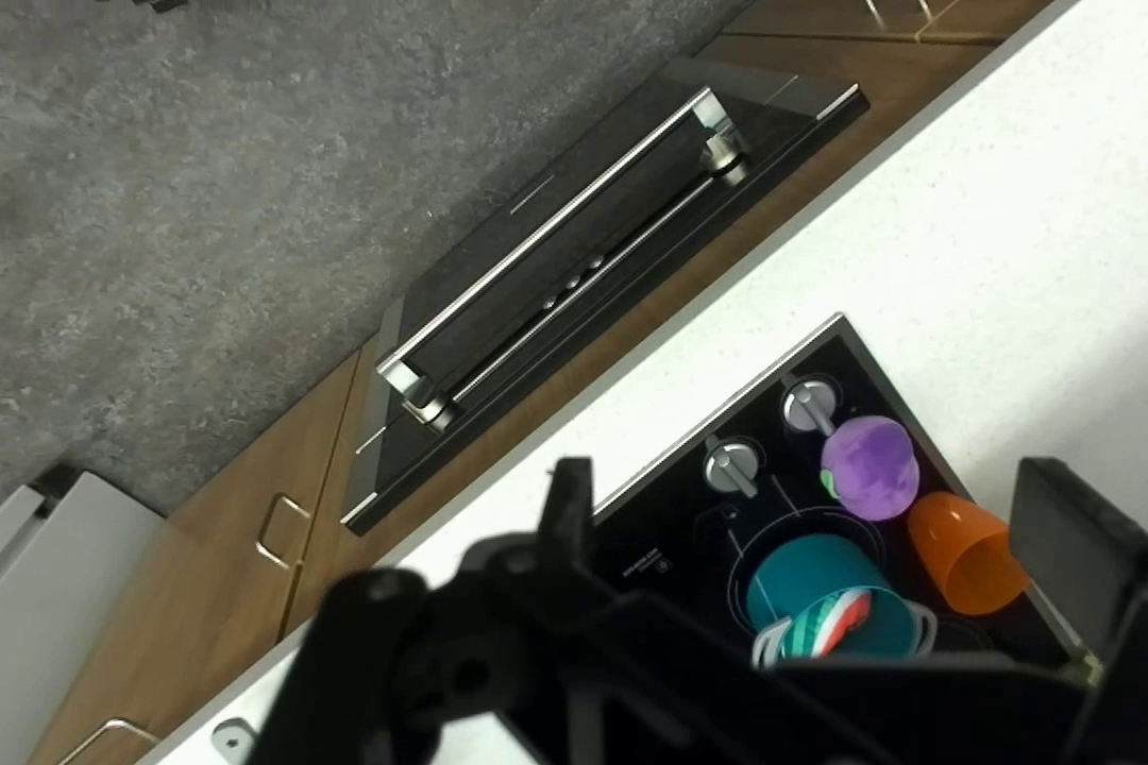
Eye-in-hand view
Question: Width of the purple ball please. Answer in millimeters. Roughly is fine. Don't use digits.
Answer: seventy millimetres

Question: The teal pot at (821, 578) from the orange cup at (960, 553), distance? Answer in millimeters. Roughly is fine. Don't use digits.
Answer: one hundred three millimetres

